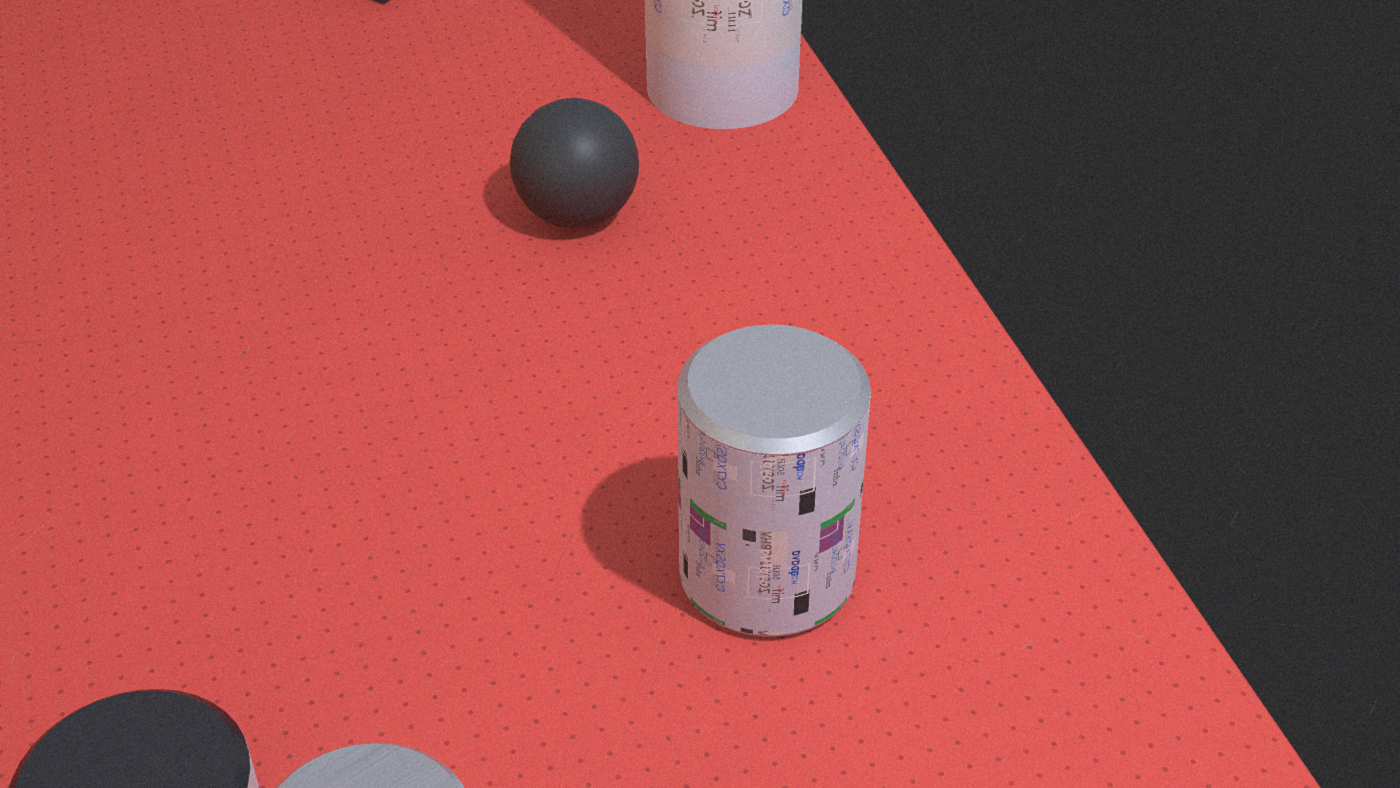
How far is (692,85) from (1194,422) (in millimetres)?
1390

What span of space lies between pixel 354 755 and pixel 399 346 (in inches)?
15.40

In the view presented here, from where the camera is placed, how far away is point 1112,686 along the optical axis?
0.715 meters

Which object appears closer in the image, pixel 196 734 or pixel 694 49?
pixel 196 734

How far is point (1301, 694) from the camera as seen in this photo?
6.264ft

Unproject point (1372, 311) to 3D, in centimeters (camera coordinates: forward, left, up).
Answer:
(239.0, -89.3, 11.0)

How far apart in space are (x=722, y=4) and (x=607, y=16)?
0.534ft

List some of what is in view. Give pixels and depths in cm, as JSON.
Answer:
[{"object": "can", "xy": [770, 477], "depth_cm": 66.9}]

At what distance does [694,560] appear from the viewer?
72.3cm

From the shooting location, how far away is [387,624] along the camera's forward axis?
0.739 meters

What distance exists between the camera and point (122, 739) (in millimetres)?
652

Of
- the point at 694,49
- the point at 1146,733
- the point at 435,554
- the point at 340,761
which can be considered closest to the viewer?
the point at 340,761

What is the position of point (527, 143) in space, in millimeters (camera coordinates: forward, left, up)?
(905, 87, 126)

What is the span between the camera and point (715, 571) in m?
0.714

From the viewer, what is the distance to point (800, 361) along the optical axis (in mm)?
694

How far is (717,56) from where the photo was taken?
0.982m

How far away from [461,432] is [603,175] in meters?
0.160

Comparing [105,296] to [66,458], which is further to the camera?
[105,296]
